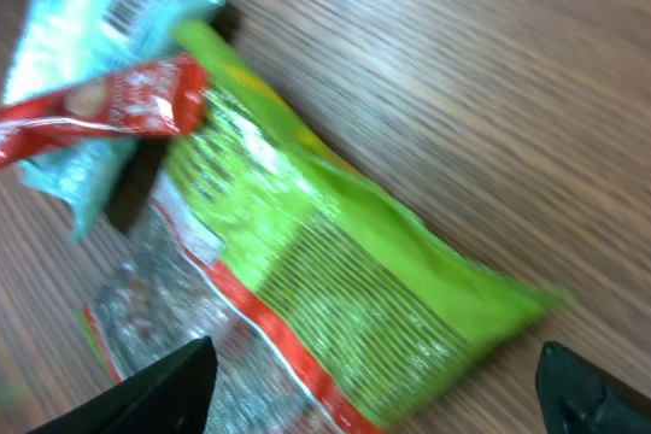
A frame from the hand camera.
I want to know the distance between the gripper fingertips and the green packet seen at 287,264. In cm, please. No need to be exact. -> 4 cm
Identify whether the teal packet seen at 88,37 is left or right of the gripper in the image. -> left
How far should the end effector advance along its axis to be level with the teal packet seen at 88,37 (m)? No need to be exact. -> 0.10 m
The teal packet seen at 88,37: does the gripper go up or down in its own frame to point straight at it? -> up
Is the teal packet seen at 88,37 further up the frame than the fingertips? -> yes
